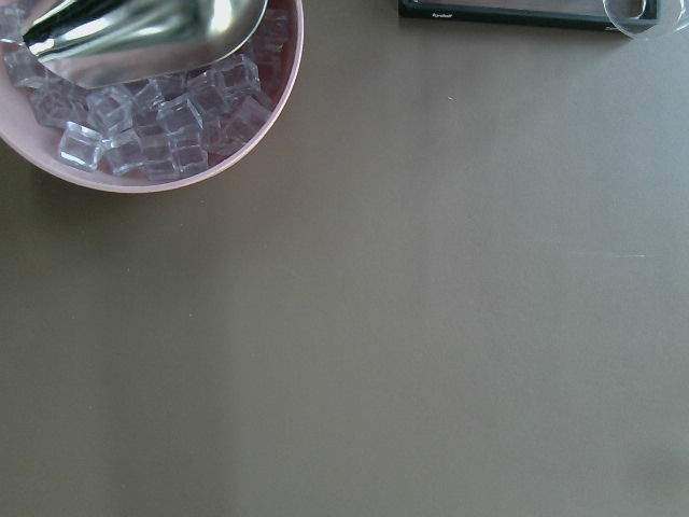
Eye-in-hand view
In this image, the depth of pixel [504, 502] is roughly 40.2 cm.
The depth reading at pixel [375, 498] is 39.4 cm.
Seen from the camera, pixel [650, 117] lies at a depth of 41.2 cm.
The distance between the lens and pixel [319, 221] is 39.0 cm.
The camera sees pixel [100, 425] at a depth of 37.6 cm.
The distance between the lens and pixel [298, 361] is 38.9 cm.
